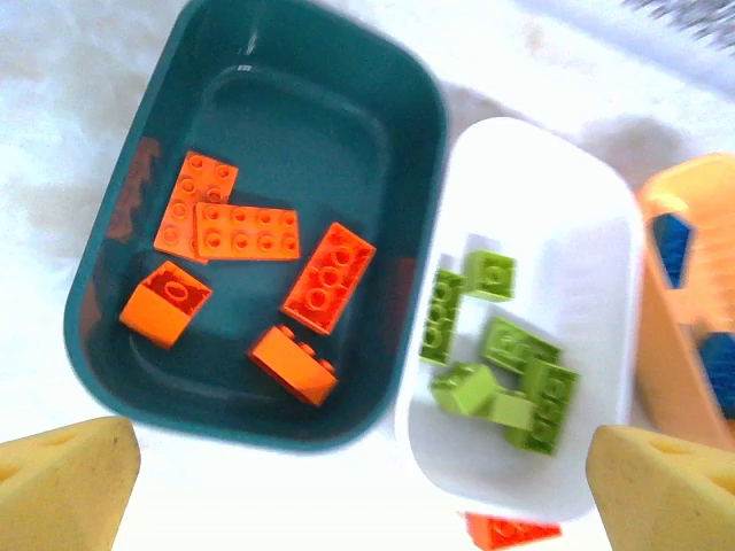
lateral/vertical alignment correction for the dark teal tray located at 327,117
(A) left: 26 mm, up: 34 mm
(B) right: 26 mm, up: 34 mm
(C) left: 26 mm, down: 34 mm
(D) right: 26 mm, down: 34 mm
(A)
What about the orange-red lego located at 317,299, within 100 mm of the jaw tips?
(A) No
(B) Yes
(A)
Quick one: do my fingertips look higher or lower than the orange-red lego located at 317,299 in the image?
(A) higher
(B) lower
(B)
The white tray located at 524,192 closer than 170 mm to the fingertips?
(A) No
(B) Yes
(A)
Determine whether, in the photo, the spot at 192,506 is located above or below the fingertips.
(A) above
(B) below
(B)
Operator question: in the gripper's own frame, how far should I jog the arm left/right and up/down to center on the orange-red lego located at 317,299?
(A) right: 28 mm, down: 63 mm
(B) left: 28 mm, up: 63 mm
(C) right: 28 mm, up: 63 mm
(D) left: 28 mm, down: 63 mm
(D)
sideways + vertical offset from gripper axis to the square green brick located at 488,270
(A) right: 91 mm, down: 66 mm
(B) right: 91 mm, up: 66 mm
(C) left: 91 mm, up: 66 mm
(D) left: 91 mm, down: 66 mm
(A)
